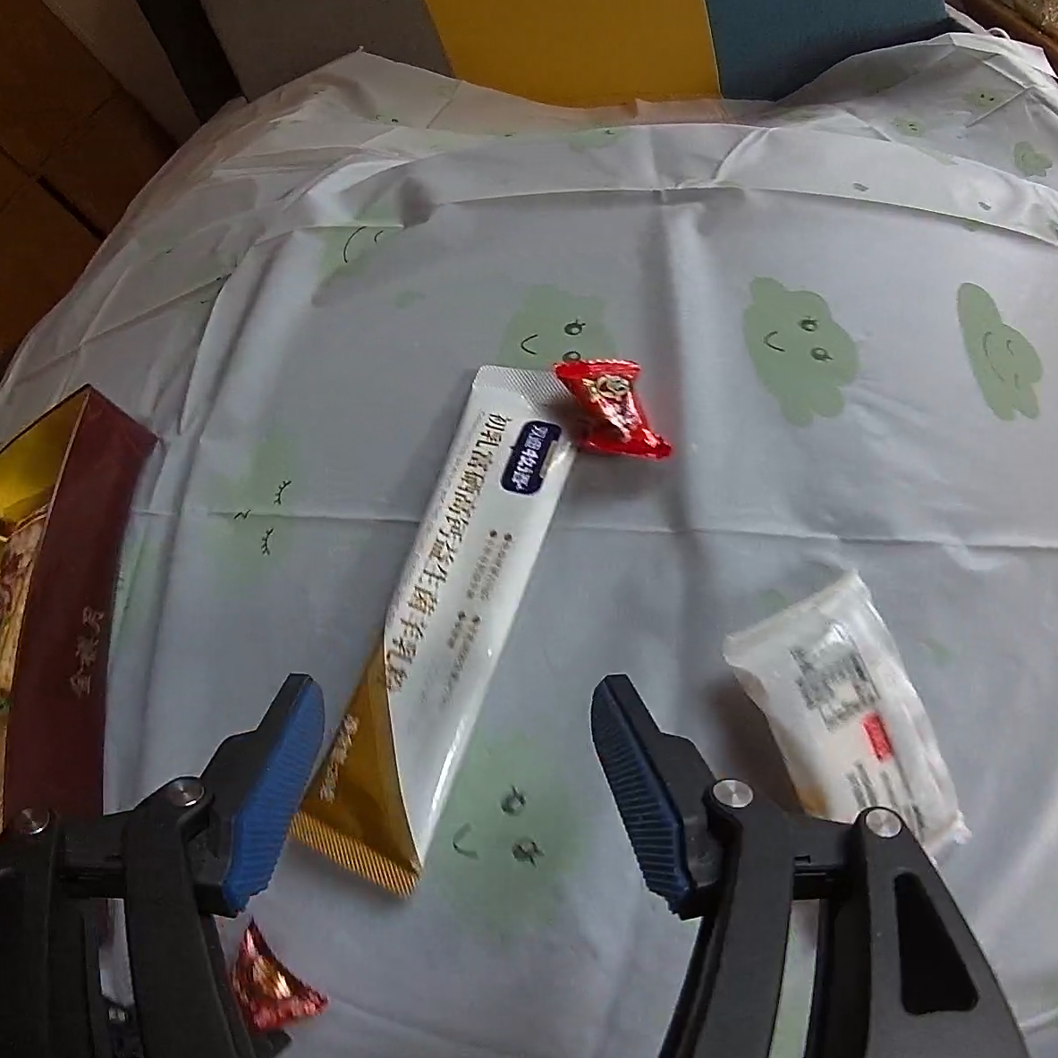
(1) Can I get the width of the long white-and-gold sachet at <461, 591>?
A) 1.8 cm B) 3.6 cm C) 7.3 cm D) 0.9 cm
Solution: B
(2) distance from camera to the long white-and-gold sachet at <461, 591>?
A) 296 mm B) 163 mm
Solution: B
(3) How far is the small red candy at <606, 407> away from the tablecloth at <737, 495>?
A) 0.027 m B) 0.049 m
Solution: B
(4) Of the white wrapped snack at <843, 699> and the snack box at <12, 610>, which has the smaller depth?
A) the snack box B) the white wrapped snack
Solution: B
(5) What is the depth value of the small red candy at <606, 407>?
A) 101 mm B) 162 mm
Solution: B
